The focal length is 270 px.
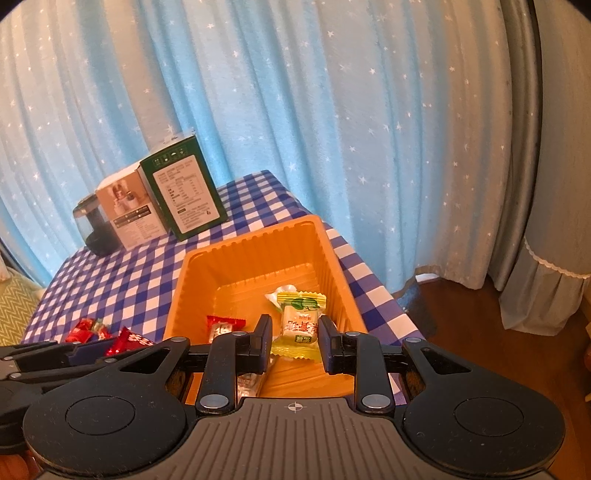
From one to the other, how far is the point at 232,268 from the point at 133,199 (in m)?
0.363

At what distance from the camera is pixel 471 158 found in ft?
2.724

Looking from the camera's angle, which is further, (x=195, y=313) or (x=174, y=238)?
(x=174, y=238)

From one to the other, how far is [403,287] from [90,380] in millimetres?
1281

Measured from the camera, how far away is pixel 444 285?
1.230m

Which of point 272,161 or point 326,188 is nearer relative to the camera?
point 272,161

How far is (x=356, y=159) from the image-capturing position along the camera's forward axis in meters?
0.835

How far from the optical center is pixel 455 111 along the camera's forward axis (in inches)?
29.56

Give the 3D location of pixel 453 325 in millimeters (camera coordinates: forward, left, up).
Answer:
(1057, -707, -309)

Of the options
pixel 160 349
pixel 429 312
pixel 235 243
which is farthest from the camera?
pixel 429 312

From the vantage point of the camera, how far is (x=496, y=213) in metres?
0.871

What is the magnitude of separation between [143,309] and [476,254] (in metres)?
1.234

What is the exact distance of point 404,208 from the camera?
95.8 centimetres

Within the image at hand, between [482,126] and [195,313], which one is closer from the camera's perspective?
[195,313]

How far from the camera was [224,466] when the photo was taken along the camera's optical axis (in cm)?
3.8

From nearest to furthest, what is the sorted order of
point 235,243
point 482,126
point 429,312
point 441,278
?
point 235,243
point 482,126
point 429,312
point 441,278

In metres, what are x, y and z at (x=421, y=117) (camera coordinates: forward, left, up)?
(0.767, -0.421, 0.460)

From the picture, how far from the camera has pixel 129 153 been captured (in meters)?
0.804

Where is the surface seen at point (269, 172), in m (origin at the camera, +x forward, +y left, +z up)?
(0.792, 0.074, 0.246)

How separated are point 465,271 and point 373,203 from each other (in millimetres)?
625

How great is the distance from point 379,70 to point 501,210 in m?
0.711

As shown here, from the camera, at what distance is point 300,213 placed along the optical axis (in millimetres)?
534

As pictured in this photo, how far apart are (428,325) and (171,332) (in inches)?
43.91
